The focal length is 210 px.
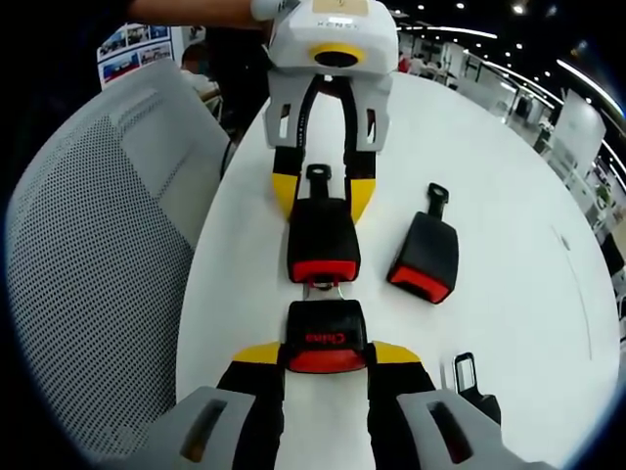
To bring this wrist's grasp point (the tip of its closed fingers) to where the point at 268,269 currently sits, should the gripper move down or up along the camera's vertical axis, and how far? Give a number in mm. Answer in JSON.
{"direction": "up", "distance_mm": 40}

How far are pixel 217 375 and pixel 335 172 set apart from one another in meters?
0.240

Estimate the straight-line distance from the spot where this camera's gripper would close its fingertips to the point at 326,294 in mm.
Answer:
38

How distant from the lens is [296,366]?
0.342ft

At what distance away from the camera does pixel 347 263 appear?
14.0 cm

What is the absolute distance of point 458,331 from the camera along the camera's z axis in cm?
13.5

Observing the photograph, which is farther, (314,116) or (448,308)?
(314,116)

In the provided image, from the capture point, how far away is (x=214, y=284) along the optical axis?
157mm

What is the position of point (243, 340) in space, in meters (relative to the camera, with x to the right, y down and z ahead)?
(-0.056, 0.071, 0.133)

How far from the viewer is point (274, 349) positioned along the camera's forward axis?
0.094 m

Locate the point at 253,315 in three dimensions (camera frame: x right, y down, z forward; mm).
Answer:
(-50, 55, 145)

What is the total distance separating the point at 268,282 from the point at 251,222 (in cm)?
6.7

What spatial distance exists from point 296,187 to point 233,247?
0.079 m

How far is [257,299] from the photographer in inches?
6.00

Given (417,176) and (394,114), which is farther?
(394,114)

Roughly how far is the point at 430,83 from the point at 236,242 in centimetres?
140.9

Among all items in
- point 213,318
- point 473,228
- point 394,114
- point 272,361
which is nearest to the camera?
point 272,361

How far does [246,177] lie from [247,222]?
76 millimetres

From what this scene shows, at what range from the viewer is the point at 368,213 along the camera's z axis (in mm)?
204

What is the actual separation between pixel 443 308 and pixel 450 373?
0.057m

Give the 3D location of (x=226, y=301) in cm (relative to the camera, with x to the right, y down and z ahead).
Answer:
(-7.5, 4.6, 15.0)

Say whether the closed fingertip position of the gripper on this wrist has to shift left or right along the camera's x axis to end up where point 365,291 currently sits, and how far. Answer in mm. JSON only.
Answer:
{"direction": "right", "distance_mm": 31}

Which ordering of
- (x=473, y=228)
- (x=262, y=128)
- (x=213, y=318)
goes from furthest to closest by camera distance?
(x=262, y=128)
(x=473, y=228)
(x=213, y=318)

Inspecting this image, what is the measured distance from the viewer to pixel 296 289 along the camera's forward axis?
0.158 m

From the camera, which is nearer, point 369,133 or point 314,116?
point 369,133

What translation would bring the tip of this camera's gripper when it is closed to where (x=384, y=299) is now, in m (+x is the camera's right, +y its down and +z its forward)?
(0.047, -0.018, 0.029)

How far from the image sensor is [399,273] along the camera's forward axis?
0.486ft
